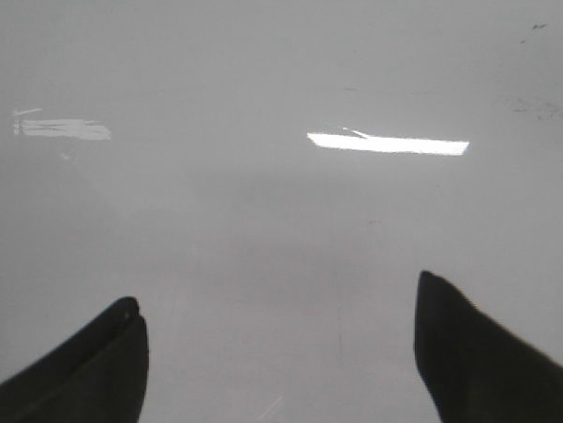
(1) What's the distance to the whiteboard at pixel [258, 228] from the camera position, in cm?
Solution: 36.2 centimetres
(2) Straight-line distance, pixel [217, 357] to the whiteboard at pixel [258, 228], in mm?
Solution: 108 millimetres
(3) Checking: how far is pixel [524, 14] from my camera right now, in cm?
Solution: 32.6 centimetres
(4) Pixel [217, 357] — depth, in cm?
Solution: 37.3 centimetres
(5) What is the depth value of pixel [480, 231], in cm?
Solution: 34.0 centimetres
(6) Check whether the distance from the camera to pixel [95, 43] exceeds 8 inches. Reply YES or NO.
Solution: YES
